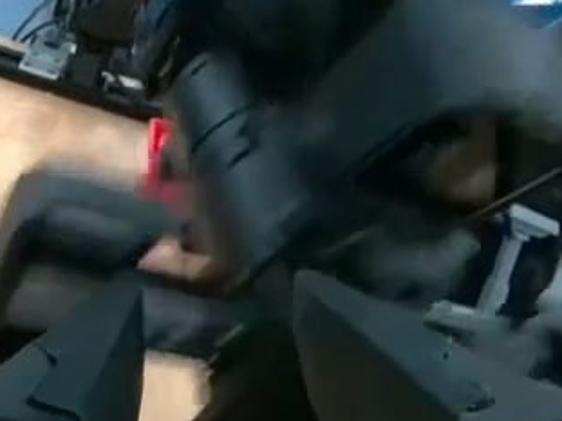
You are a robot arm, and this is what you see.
### What distance separates the point at x=65, y=56 from the camera?
[A] 0.469 m
[B] 0.766 m
[B] 0.766 m

### Camera distance of the point at x=271, y=111?
[A] 0.175 m
[B] 0.373 m
[C] 0.082 m
[D] 0.038 m
[A] 0.175 m

### Taking 0.48 m as the threshold, is the point at x=187, y=65 beyond it from the camera?
[A] No
[B] Yes
[A] No

### Which is closer to where the photo was taken from, the point at x=416, y=100 or the point at x=429, y=253?
[A] the point at x=416, y=100
[B] the point at x=429, y=253
[A] the point at x=416, y=100

### how far away is the point at x=519, y=161 from the camera in this shot
[A] 0.090 m
[B] 0.153 m
[B] 0.153 m

